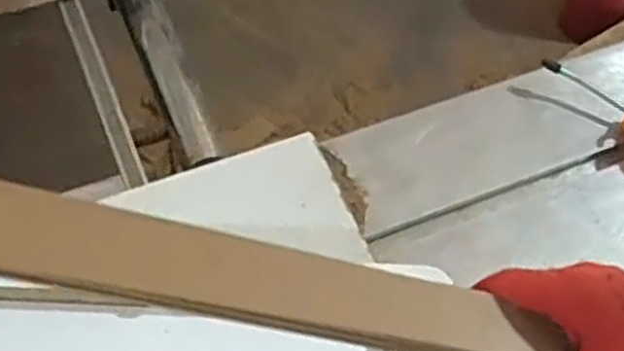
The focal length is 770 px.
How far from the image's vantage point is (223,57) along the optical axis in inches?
75.15

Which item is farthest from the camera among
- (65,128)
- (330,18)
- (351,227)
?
(330,18)

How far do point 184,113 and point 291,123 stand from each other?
114.0 cm

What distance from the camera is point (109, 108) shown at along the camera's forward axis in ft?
2.483

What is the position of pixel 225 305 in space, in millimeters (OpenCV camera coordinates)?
(-48, 73, 424)

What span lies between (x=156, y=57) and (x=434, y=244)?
1.201 feet

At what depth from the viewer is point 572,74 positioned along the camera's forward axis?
2.488 ft

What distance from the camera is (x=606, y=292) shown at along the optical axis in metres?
0.438

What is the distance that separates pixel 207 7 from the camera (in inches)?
73.24

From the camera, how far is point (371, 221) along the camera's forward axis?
70.7 cm

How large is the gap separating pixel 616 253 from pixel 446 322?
32.3 cm

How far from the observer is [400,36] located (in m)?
1.843

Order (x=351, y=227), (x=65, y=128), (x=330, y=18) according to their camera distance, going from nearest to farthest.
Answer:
(x=351, y=227) < (x=65, y=128) < (x=330, y=18)

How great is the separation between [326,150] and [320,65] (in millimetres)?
1194

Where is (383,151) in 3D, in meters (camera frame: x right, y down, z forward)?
(0.069, -0.022, 0.734)

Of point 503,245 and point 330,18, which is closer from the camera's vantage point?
point 503,245

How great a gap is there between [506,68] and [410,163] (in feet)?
3.996

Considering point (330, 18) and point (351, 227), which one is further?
point (330, 18)

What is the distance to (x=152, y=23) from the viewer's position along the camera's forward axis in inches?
34.73

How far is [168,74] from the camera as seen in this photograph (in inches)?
32.66

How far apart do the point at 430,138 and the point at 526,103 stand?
4.31 inches

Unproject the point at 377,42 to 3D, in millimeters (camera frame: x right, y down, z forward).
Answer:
(159, -310, 1860)
